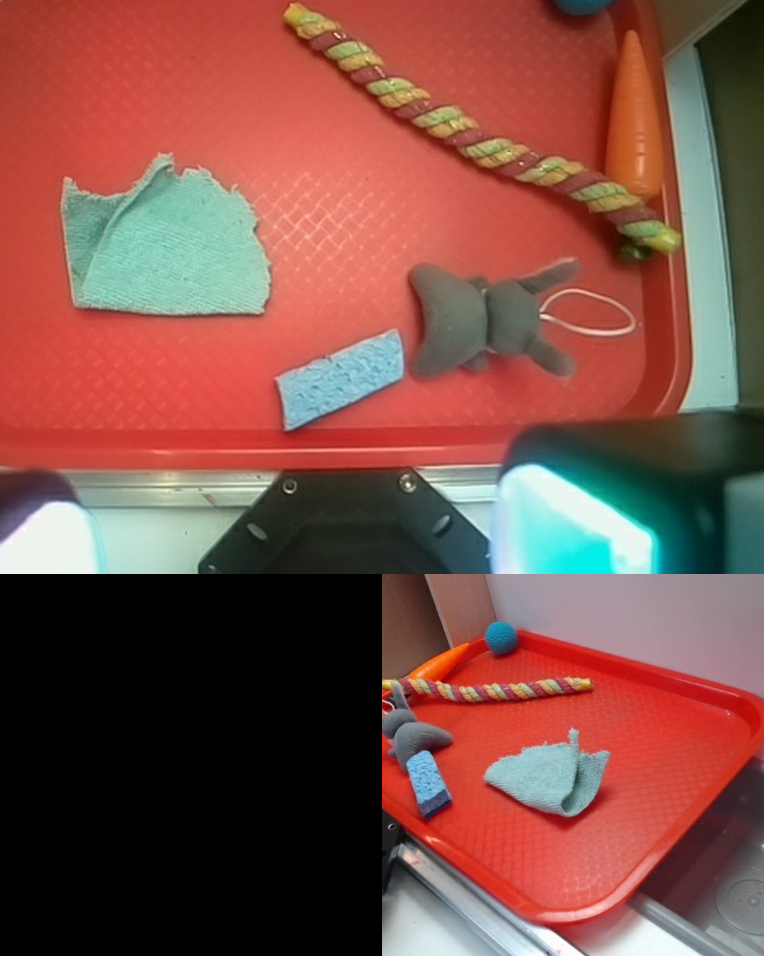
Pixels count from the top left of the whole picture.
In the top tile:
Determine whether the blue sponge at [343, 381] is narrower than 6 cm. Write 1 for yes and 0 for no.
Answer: 1
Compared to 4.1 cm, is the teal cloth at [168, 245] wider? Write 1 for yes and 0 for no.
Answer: 1
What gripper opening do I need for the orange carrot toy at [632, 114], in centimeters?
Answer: 2.6 cm
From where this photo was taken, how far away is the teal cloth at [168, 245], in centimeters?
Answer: 28.0 cm
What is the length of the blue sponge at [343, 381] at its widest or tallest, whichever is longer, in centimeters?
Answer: 6.5 cm
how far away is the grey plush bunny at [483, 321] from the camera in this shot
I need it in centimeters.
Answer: 26.6 cm
